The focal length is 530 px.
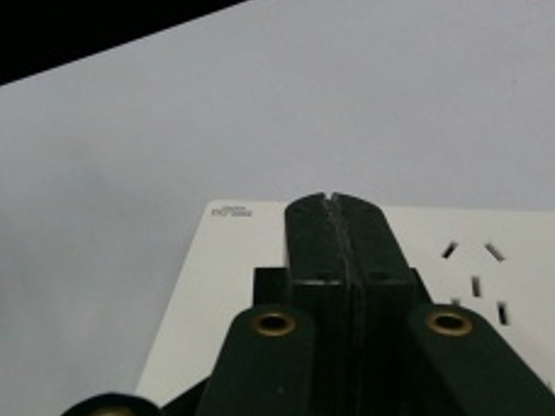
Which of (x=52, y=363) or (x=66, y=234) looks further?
(x=66, y=234)

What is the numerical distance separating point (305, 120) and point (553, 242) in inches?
5.57

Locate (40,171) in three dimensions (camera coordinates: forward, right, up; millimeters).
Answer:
(265, -119, 18)

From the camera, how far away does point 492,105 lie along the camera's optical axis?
26.5cm

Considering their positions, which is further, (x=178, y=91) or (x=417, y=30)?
(x=417, y=30)

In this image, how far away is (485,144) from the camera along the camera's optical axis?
0.242 meters

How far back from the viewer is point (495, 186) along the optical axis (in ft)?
0.728

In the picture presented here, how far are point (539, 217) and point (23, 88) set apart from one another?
303 mm

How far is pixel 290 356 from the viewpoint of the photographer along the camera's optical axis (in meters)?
0.064

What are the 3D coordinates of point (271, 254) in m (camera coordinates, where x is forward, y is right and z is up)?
(0.175, -0.002, -0.015)

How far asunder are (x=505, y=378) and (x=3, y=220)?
237 mm

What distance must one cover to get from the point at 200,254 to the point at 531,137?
164 mm

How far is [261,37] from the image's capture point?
1.145 feet

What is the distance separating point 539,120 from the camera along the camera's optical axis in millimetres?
252

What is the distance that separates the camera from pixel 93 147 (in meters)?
0.276

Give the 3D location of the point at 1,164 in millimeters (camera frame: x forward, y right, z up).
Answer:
(274, -143, 23)

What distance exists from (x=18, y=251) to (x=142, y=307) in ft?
0.226

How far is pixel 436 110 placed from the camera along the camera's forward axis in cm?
26.7

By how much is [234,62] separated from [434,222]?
0.644 feet

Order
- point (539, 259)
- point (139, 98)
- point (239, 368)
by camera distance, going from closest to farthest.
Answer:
point (239, 368) < point (539, 259) < point (139, 98)

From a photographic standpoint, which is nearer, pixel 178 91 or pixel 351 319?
pixel 351 319

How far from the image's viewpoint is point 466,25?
0.331m

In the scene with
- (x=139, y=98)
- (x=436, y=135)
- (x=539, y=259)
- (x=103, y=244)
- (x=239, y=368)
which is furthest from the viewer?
(x=139, y=98)
